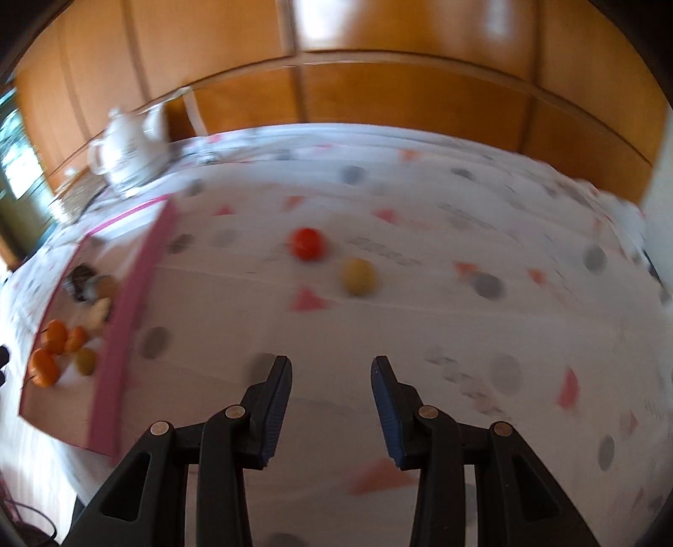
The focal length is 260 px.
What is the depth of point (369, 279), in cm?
18.4
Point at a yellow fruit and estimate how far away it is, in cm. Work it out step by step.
Location: (358, 276)
Opposite edges: (359, 258), (359, 296)
Size in pixels = 296 - 258 = 38 px
Real size ~ 2.8 cm
Depth = focal length * real size / size in pixels = 260 * 2.8 / 38 = 19.2 cm
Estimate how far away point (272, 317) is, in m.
0.18
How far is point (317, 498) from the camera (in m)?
0.11
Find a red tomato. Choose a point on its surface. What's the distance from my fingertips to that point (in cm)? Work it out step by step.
Where the fingertips would meet: at (332, 364), depth ~ 12.9 cm
Red tomato: at (307, 242), depth ~ 20.6 cm
Forward = object depth - fingertip depth = 20.6 - 12.9 = 7.7 cm
Right of the fingertips ~ -2.0 cm
Down from the fingertips ~ -7.8 cm
Total distance = sqrt(forward**2 + right**2 + down**2) = sqrt(7.7**2 + (-2.0)**2 + (-7.8)**2) = 11.1 cm
